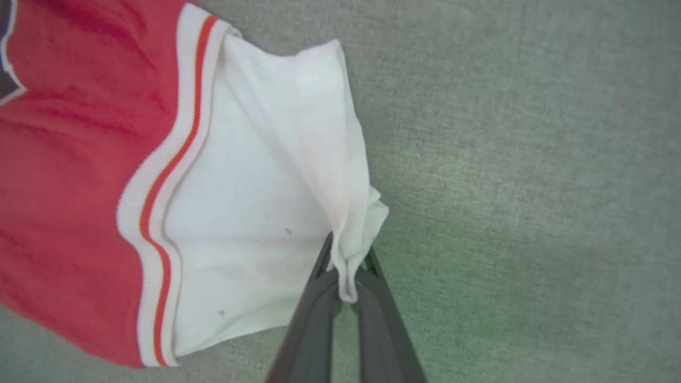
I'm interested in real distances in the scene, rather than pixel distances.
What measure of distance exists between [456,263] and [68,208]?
0.167 m

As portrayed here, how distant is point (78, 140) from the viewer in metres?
0.110

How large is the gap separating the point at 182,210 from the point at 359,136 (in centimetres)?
7.8

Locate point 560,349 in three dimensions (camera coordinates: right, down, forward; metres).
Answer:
(0.091, 0.065, 0.104)

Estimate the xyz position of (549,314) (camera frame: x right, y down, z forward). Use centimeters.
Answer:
(8.6, 5.0, 10.4)

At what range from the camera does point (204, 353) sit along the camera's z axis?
4.60 inches

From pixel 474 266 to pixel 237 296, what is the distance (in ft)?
0.316

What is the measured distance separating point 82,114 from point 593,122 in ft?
0.714

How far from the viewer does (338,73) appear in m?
0.098

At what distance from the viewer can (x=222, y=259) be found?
0.348 feet

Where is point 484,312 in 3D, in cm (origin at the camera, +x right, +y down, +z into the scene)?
(5.9, 5.0, 10.6)

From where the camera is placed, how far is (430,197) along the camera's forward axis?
0.349ft

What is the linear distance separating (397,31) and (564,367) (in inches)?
6.16

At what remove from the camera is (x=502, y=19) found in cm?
10.8

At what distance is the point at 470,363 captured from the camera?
0.107 m

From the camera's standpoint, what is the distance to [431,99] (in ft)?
0.350

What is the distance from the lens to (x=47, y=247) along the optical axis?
112mm
